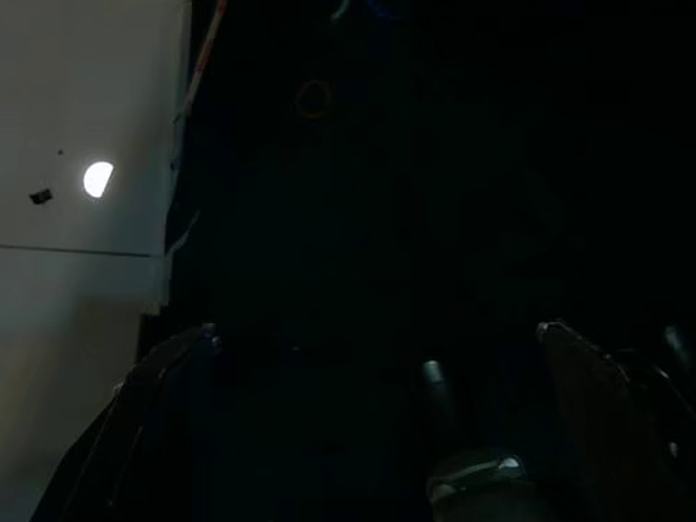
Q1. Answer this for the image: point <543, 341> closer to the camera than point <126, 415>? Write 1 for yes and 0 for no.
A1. 0

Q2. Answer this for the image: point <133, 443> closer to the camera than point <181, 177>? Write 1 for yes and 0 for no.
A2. 1

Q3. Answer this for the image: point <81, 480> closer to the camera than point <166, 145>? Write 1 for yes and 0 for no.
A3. 1

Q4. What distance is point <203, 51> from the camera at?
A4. 73.3 cm

